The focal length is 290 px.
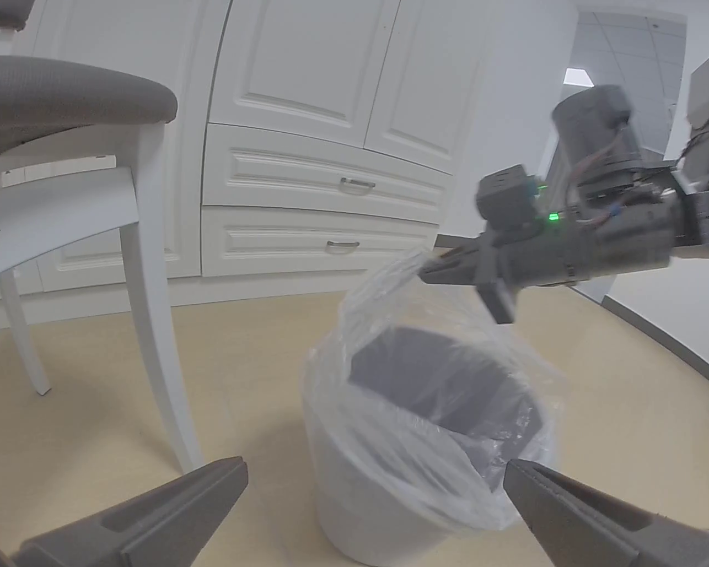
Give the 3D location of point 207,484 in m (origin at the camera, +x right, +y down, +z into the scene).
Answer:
(-0.044, 0.056, 0.064)

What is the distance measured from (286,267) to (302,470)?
562mm

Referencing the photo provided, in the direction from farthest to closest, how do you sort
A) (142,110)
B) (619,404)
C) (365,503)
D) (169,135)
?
(619,404)
(169,135)
(365,503)
(142,110)

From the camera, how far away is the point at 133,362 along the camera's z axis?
48.2 cm

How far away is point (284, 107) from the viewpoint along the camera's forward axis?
61.4cm

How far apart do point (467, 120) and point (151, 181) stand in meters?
1.008

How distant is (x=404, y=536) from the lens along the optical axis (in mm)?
173

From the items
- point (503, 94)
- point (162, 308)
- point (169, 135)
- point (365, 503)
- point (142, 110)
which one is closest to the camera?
point (142, 110)

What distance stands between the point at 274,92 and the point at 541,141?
7.709ft

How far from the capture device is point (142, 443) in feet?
1.095

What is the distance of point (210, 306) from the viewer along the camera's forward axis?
0.731 meters

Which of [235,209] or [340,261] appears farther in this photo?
[340,261]

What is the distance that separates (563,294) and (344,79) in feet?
6.023

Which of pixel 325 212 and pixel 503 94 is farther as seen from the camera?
pixel 503 94

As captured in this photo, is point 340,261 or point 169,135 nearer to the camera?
point 169,135

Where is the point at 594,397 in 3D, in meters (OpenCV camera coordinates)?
(0.722, 0.323, 0.643)

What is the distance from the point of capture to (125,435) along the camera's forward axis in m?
0.337

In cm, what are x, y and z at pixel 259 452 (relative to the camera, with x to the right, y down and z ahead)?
(-14.9, 25.2, 37.7)

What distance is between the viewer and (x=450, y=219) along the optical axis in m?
1.854

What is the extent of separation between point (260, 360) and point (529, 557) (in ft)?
1.975

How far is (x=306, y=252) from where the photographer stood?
0.821 metres

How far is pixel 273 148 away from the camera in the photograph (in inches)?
25.15

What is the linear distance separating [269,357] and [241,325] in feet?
0.459
